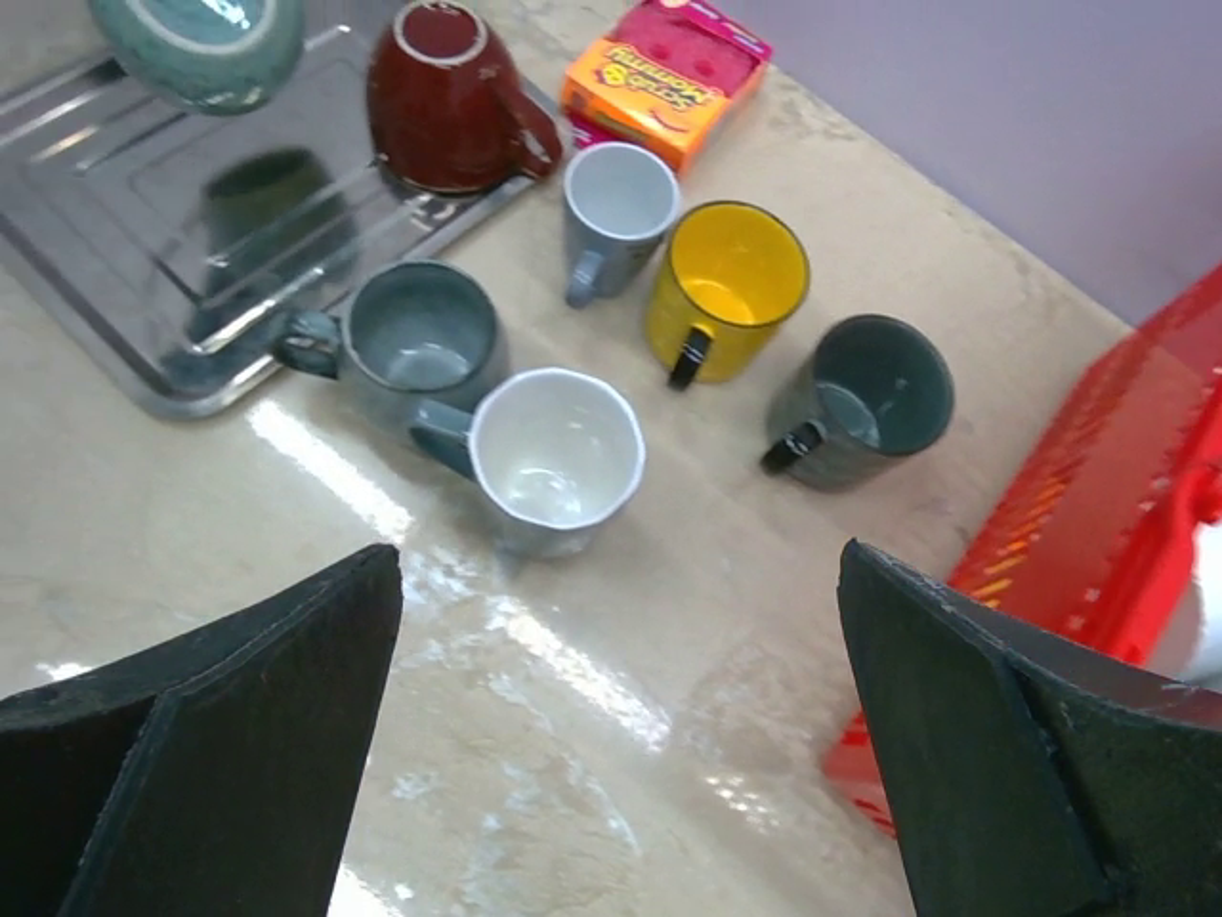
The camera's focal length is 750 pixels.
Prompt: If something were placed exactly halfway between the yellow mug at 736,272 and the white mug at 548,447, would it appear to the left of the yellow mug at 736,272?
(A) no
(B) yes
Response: B

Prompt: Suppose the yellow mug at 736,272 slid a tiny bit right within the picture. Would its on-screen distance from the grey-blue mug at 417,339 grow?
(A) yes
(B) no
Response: A

